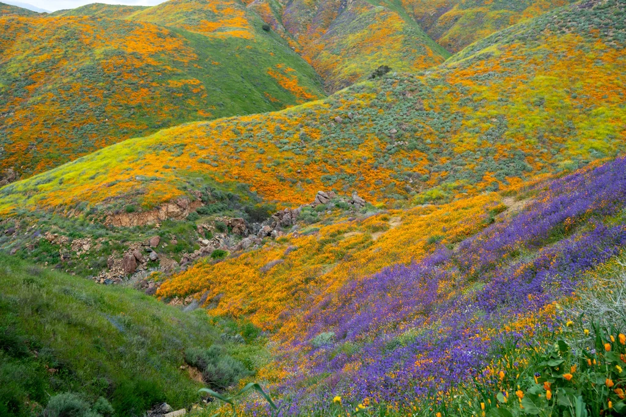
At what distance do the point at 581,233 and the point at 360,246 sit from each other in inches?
327

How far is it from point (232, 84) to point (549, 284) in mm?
64559

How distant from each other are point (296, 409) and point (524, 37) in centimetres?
4924

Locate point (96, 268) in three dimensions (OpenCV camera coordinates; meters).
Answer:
(-12.13, 3.34, 18.36)

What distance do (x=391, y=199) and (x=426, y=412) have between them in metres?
23.0

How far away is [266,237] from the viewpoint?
18844mm

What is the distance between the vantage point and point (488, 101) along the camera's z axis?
3300cm

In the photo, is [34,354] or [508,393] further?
[34,354]

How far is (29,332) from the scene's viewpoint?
205 inches

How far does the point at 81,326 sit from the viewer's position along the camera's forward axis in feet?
20.4

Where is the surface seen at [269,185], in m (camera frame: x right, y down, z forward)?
(-3.65, -1.91, 27.36)

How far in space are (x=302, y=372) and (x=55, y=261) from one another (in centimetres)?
1915

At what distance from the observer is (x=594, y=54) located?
33406 mm

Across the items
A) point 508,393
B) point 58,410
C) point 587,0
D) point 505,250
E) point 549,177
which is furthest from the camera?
point 587,0

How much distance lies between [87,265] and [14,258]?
11.0 metres

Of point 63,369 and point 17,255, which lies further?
point 17,255

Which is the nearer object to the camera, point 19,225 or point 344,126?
point 19,225

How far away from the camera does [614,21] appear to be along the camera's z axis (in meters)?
35.7

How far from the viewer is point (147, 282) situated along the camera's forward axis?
16703 millimetres

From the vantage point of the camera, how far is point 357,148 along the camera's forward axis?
30969mm

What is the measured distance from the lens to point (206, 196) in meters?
24.6

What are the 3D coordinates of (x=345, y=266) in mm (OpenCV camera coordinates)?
(1202, 2164, 12289)

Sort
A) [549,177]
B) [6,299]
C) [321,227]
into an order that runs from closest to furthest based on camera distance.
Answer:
[6,299], [549,177], [321,227]
